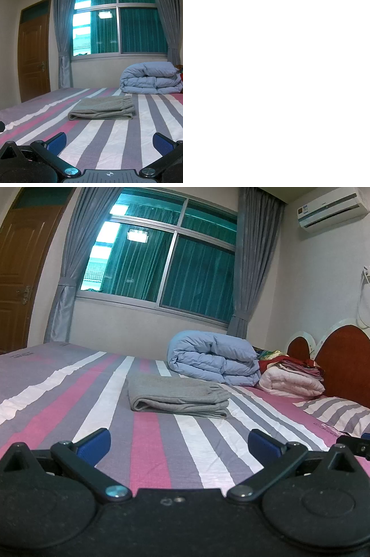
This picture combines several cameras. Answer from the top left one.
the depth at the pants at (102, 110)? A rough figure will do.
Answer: Depth: 548mm.
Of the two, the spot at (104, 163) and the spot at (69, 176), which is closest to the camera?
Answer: I'd say the spot at (69, 176).
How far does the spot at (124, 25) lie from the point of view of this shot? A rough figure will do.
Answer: Somewhere near 1902mm.
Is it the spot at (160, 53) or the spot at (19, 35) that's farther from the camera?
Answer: The farther one is the spot at (19, 35).
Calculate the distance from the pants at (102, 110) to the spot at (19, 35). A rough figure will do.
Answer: approx 2746mm
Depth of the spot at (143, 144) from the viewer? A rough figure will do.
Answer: 318mm or so.
